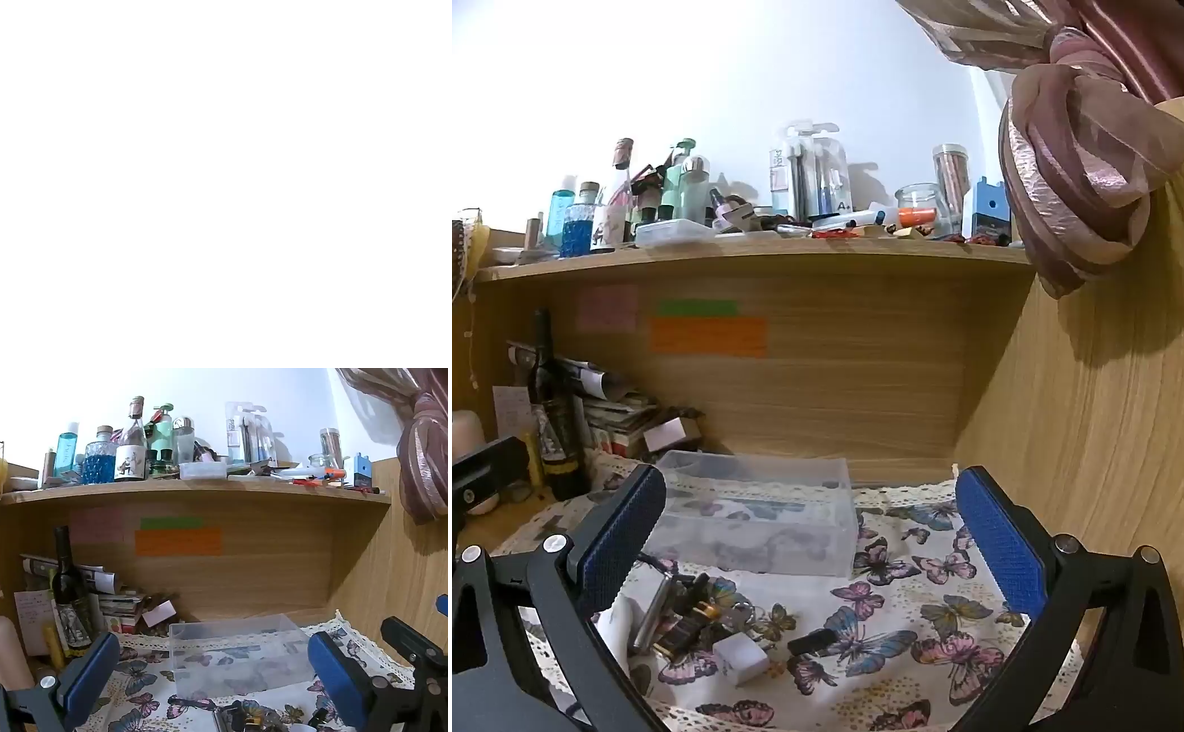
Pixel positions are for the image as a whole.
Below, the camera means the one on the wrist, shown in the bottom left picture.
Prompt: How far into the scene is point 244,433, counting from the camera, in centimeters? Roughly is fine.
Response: About 47 cm.

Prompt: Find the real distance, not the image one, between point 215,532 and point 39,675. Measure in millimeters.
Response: I'd say 522 mm.

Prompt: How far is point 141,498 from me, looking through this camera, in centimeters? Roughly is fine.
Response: Roughly 42 cm from the viewpoint.

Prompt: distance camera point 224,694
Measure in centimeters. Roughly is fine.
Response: I'd estimate 32 cm.

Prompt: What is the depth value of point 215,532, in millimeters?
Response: That's 540 mm.

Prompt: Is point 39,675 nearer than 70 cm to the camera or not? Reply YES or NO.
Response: YES

